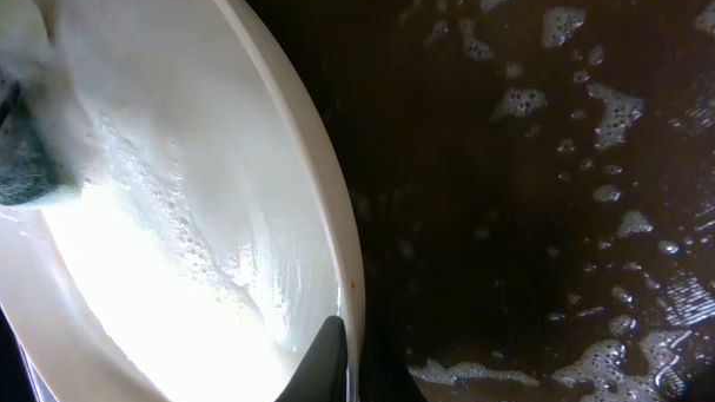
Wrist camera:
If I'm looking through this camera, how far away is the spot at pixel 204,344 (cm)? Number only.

12.7

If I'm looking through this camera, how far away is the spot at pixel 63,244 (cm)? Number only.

16.3

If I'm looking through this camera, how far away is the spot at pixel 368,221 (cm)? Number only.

8.7

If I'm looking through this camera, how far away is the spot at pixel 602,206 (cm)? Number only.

6.4

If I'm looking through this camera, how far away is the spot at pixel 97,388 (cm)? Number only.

15.7

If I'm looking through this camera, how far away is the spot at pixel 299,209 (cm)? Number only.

9.2

